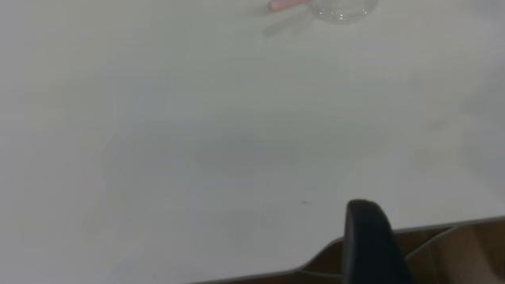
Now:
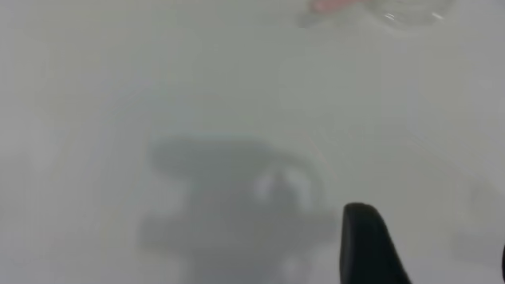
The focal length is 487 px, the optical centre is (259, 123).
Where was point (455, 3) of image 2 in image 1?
[380, 2]
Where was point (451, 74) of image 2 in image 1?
[390, 48]
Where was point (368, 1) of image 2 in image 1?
[314, 11]
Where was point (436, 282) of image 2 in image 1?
[425, 205]
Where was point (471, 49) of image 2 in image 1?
[401, 29]
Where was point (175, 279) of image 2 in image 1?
[196, 243]
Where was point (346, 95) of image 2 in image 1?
[313, 76]
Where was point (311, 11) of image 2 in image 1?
[273, 25]
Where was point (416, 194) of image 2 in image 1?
[388, 138]
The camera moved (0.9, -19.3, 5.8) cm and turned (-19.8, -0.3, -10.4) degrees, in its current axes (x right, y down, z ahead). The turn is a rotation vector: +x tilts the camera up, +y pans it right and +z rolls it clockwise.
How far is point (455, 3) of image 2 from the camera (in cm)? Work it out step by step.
In image 1: (380, 2)
Lens distortion: small
Without the rotation = (380, 2) rotated by (19.8, 0.3, 10.4) degrees = (442, -171)
Disparity in y = -171 − 3 = -174 px
Pixels from centre = -171 − 123 = -294 px
Depth = (focal length × move down − pixels from centre × move ahead) ÷ disparity = (487 × (-19.3) − (-294) × 5.8) ÷ (-174) = (-9399.1 − (-1705.2)) ÷ (-174) = -7693.9 ÷ (-174) = 44.2 cm
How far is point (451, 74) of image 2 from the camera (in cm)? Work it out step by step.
In image 1: (390, 48)
Lens distortion: small
Without the rotation = (390, 48) rotated by (19.8, 0.3, 10.4) degrees = (437, -111)
Disparity in y = -111 − 74 = -185 px
Pixels from centre = -111 − 123 = -234 px
Depth = (focal length × move down − pixels from centre × move ahead) ÷ disparity = (487 × (-19.3) − (-234) × 5.8) ÷ (-185) = (-9399.1 − (-1357.2)) ÷ (-185) = -8041.9 ÷ (-185) = 43.5 cm
